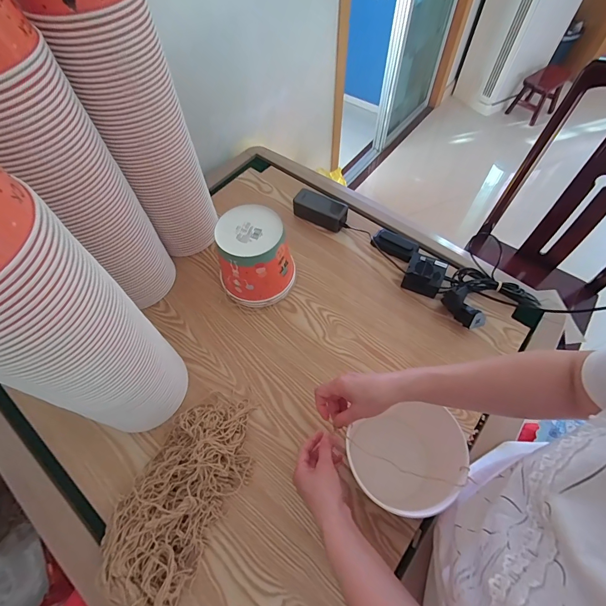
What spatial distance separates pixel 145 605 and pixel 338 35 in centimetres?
168.0

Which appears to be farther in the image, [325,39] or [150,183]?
[325,39]

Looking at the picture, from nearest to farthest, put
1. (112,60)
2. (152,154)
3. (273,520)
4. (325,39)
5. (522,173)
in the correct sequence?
(112,60) < (273,520) < (152,154) < (522,173) < (325,39)

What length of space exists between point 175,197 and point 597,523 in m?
0.75

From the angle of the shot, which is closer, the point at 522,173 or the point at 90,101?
the point at 90,101

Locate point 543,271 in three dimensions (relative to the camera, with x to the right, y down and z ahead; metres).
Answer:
(0.862, -0.112, 1.228)

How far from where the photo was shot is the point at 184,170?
0.66m

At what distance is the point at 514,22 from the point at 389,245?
2272 mm

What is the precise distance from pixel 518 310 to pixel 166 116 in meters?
0.76

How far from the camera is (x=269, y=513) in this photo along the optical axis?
549 millimetres

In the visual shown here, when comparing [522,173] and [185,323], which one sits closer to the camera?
[185,323]

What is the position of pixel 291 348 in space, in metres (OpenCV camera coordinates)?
(-0.023, 0.091, 0.690)

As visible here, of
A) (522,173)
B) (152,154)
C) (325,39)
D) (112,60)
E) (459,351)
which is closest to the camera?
(112,60)

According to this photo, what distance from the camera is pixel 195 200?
733 mm

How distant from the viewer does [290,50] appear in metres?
1.36

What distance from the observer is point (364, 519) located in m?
0.55

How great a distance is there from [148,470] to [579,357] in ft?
2.06

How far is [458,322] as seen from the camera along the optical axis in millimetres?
712

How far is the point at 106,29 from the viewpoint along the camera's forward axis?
17.43 inches

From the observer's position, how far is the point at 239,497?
1.820ft

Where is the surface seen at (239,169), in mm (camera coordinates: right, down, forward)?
(-182, -385, 994)

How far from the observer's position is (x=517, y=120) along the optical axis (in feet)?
7.48

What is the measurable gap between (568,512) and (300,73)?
1.66 meters
